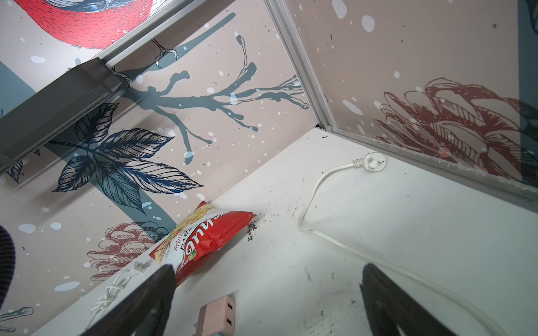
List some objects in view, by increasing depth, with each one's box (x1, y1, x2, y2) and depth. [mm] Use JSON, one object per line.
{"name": "pink usb charger", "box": [195, 296, 236, 336], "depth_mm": 247}
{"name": "white power cord", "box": [296, 152, 508, 336], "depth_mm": 315}
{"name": "red chip bag", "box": [150, 201, 255, 285], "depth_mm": 358}
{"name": "white power cord", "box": [84, 261, 150, 331], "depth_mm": 487}

